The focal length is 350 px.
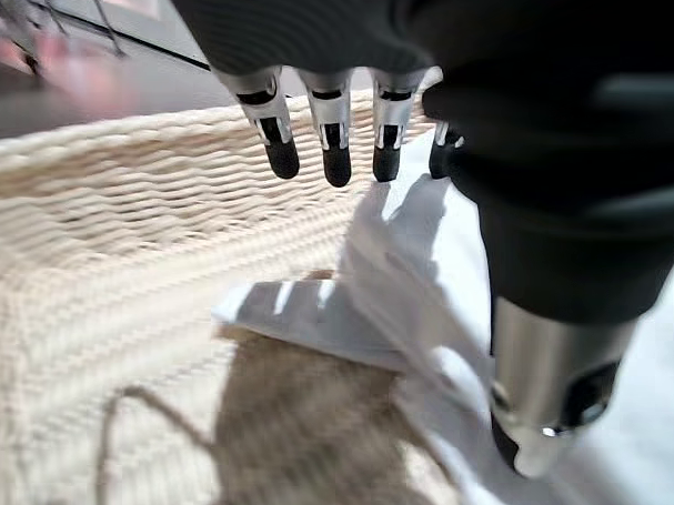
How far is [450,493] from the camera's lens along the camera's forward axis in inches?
5.71

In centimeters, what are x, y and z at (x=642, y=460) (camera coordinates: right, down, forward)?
(10.4, 7.1, 11.3)

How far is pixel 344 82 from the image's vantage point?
0.117 metres

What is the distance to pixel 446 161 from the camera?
6.7cm

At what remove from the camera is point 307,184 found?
0.269 meters

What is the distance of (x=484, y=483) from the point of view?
0.139 meters

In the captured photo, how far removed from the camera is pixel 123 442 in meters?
0.151

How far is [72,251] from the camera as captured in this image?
210mm

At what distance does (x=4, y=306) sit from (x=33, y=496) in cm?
10.1

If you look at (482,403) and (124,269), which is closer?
(482,403)

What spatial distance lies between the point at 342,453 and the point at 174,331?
11.0 centimetres

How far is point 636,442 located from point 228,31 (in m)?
0.174

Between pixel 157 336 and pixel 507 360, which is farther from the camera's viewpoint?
pixel 157 336

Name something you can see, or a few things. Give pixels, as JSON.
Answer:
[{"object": "white cloth", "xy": [391, 274]}]

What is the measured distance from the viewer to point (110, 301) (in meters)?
0.200

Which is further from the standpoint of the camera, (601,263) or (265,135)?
(265,135)

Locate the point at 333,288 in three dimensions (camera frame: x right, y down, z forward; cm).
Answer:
(-0.2, 2.1, 20.4)
